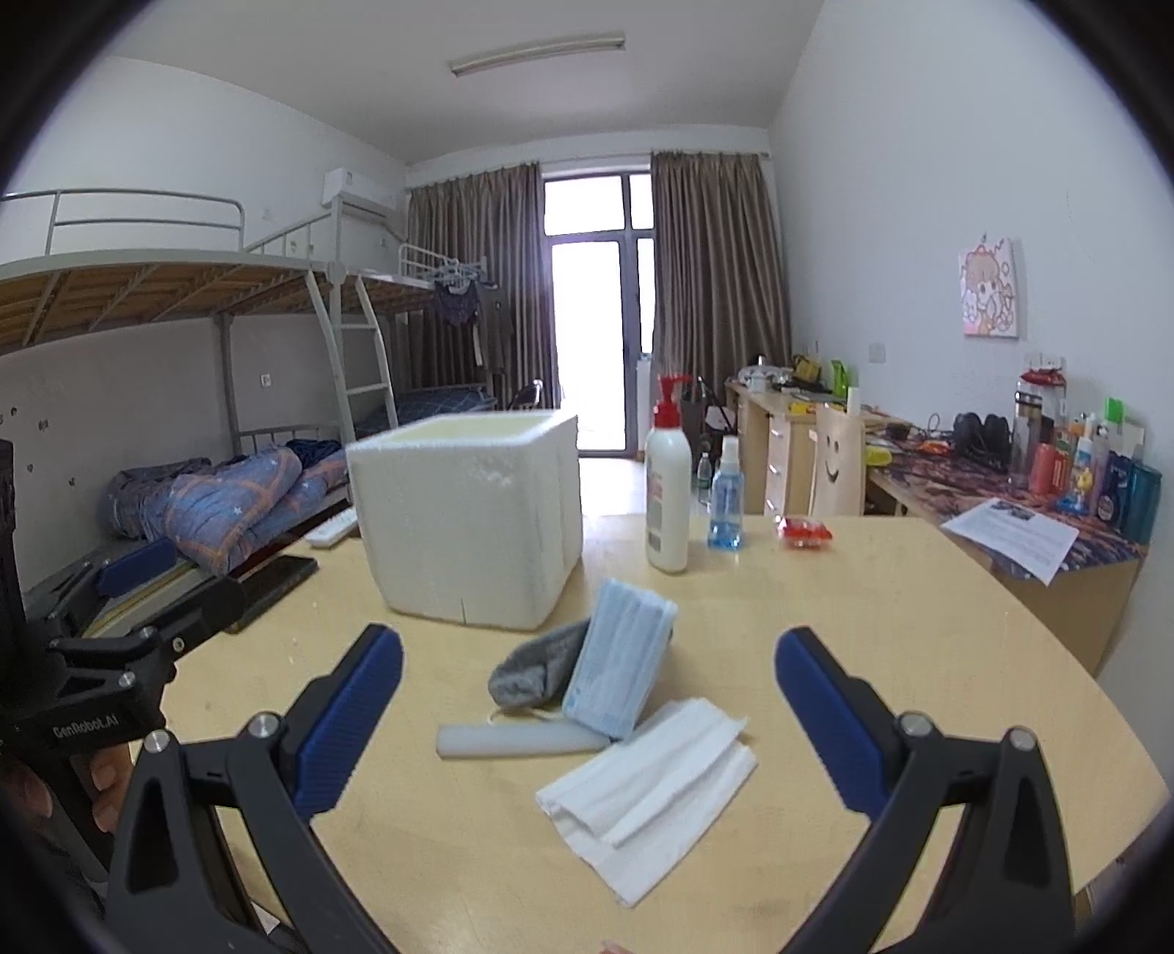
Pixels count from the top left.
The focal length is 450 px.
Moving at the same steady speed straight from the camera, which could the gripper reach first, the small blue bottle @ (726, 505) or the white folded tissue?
the white folded tissue
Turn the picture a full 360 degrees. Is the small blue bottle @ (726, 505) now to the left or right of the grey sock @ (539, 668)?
right
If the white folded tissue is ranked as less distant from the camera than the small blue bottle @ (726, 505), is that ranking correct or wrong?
correct
